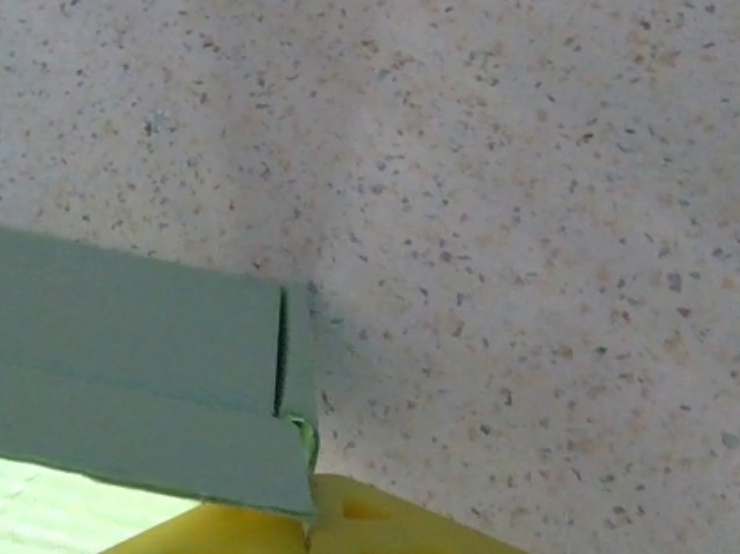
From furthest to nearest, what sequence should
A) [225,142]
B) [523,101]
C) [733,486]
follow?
[225,142], [523,101], [733,486]

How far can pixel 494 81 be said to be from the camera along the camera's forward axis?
0.677 feet

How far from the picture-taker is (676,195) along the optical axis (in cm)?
19.1

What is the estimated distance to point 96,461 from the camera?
0.079 m

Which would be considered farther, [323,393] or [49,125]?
[49,125]

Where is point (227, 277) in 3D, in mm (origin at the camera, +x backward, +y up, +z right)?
(-216, 0, -44)

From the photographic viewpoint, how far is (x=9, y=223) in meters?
0.245

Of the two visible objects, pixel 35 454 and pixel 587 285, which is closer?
pixel 35 454

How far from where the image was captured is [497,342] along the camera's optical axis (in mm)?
199

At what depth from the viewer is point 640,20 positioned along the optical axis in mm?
198

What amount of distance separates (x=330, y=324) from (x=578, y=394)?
0.071 m

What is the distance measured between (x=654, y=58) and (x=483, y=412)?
4.20 inches

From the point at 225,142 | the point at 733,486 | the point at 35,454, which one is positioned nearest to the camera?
the point at 35,454

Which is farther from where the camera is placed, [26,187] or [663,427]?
[26,187]

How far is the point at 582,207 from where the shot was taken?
7.75 inches

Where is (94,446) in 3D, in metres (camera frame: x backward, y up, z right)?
(-0.081, -0.020, -0.033)

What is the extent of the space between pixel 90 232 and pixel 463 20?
14.1 cm

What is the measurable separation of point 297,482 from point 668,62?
0.542 feet

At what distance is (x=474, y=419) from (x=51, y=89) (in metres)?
0.189

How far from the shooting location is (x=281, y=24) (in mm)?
226

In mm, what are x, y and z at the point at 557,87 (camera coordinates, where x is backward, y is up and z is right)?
(-202, 54, 52)

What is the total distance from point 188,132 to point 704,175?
154 millimetres

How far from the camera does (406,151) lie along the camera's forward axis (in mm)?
211
